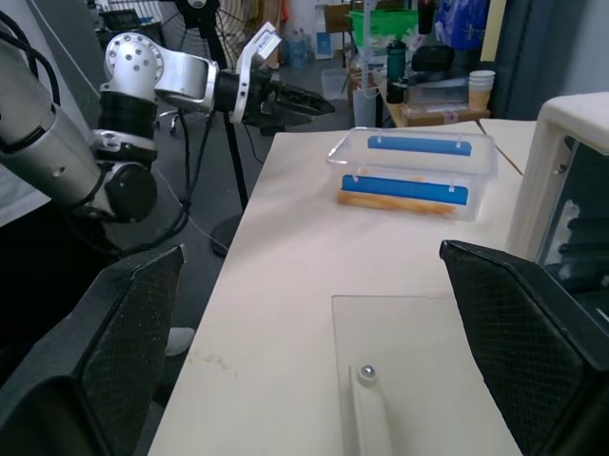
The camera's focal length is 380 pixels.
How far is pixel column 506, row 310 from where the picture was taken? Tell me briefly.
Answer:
Roughly 0.073 metres from the viewpoint.
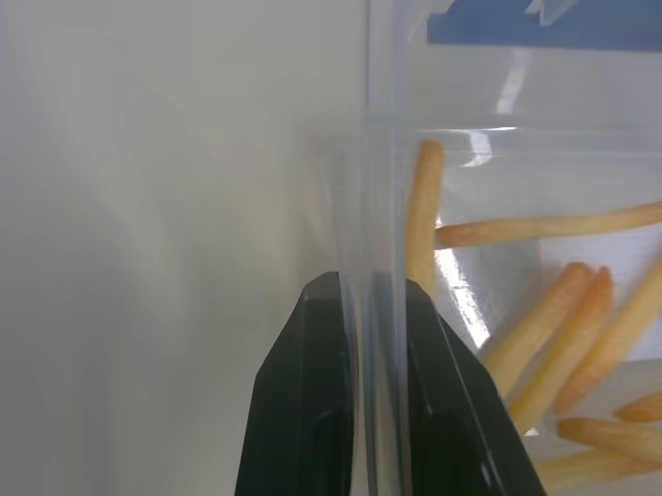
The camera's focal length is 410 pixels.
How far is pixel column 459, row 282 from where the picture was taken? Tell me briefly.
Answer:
Roughly 0.132 metres from the viewpoint.
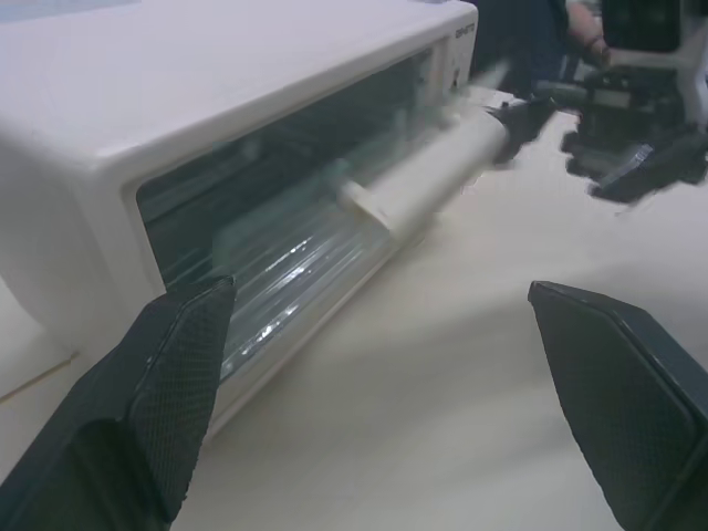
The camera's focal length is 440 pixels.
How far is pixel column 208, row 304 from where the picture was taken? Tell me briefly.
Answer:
Roughly 0.083 metres from the viewpoint.
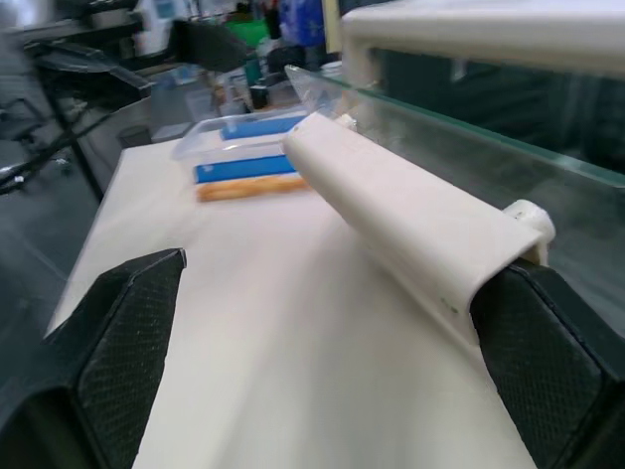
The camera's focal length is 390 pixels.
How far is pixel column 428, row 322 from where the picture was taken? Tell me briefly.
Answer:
Roughly 0.266 metres from the viewpoint.
